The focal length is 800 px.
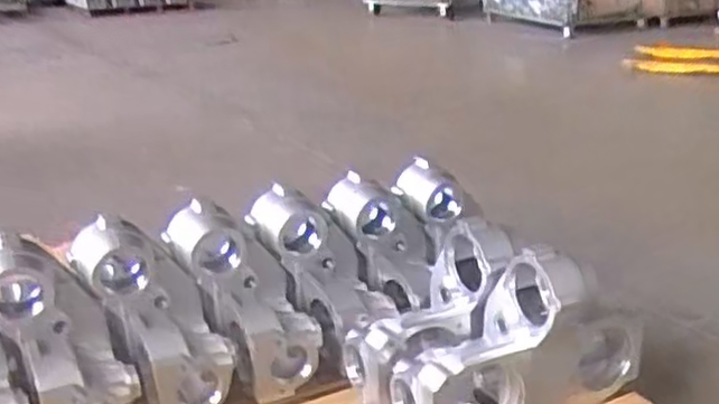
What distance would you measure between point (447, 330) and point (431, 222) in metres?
0.380

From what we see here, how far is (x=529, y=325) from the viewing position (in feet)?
4.063

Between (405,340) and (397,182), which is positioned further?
(397,182)

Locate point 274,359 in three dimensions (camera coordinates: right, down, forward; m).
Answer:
(-0.147, 0.280, 1.430)

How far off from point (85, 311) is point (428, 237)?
685 millimetres

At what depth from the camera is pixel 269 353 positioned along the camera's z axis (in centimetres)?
143.7

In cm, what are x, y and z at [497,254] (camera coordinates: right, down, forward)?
(23.3, 8.9, 132.2)

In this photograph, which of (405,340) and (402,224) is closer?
(405,340)

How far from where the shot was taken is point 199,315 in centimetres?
147.9

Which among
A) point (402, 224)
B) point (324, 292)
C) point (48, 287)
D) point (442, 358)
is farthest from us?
point (402, 224)

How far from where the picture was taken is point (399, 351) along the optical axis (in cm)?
137.5

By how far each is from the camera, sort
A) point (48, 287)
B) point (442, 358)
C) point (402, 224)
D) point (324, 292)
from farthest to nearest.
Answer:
point (402, 224) → point (324, 292) → point (48, 287) → point (442, 358)

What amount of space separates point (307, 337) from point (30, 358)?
441 millimetres

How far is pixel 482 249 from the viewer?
1.325 meters

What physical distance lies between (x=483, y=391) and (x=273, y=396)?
1.218ft

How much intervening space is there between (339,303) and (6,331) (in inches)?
21.98

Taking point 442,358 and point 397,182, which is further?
point 397,182

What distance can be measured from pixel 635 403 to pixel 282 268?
697 mm

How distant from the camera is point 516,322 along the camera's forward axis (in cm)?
126.2

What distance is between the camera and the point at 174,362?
136.9 centimetres

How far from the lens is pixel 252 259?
60.72 inches

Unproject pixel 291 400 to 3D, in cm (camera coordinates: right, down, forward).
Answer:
(-11.7, 34.9, 141.5)

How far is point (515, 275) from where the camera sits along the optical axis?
126.3 cm
